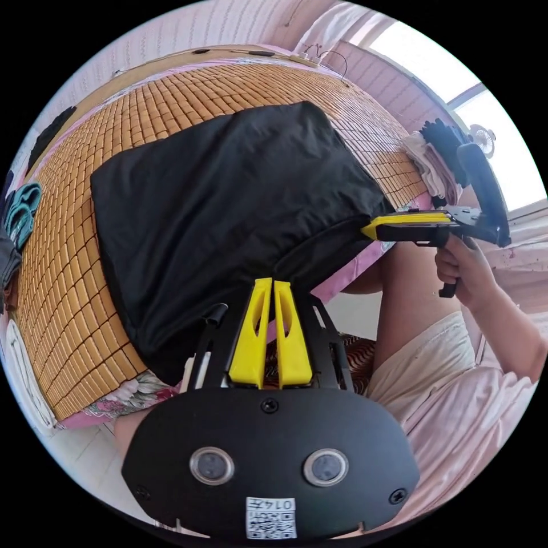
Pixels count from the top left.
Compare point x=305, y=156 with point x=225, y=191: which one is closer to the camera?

Point x=225, y=191

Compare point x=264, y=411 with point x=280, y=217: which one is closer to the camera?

Point x=264, y=411

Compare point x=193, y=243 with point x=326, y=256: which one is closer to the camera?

Point x=193, y=243

